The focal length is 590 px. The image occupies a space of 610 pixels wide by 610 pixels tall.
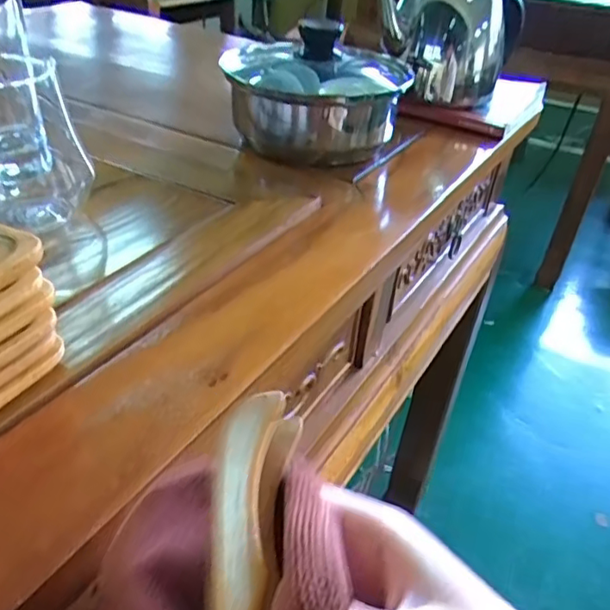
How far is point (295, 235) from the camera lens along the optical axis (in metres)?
0.39

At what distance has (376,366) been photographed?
0.51 meters

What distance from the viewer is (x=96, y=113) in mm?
585

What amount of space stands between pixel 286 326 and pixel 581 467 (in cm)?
128.7

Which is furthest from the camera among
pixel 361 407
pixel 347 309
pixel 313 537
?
pixel 361 407

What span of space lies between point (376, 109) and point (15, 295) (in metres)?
0.35

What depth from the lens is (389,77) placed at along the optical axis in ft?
1.73

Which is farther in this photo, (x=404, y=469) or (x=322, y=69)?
(x=404, y=469)

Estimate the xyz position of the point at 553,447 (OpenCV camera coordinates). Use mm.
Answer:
(589, 338, 1391)

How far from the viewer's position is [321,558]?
12.8 cm

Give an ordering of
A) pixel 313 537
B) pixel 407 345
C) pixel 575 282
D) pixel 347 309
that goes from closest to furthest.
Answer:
1. pixel 313 537
2. pixel 347 309
3. pixel 407 345
4. pixel 575 282

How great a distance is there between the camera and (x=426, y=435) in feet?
3.40

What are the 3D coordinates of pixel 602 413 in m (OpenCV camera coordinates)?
(0.764, 0.280, 1.505)

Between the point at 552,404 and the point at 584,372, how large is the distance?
0.946 feet

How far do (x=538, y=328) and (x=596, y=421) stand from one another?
426 millimetres

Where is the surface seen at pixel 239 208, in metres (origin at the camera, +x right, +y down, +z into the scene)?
(-0.047, -0.068, 0.414)

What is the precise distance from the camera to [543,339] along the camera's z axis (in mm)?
1909

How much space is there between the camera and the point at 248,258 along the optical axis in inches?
14.40

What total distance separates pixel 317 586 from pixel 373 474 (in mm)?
1127

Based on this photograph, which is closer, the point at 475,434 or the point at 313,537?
the point at 313,537

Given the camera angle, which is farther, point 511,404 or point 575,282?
point 575,282

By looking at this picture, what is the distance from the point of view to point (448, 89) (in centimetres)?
65.2
